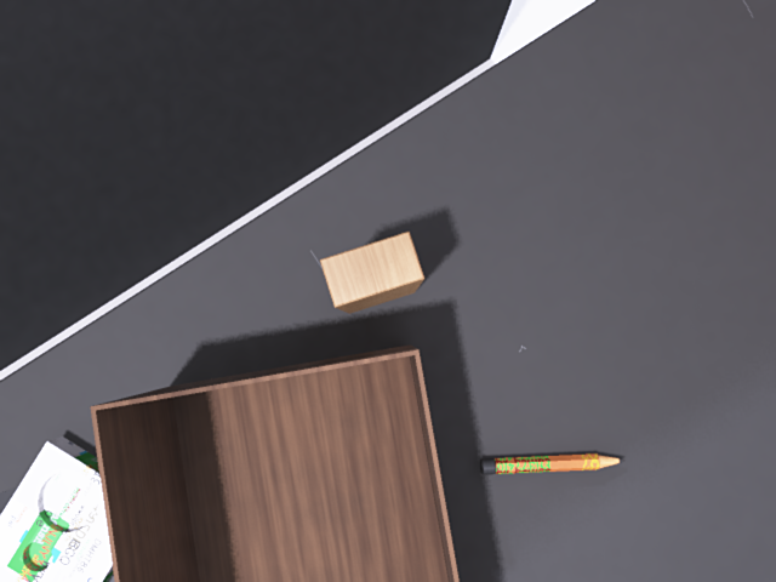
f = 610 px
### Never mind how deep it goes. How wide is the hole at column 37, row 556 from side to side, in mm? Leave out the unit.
20

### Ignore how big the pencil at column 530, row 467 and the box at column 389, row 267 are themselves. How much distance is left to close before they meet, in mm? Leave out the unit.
127

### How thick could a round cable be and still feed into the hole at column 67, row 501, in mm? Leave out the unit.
41

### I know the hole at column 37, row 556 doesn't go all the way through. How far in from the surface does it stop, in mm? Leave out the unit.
7

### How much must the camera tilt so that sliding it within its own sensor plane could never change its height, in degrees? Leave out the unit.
4

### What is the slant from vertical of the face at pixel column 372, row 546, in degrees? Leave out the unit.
90

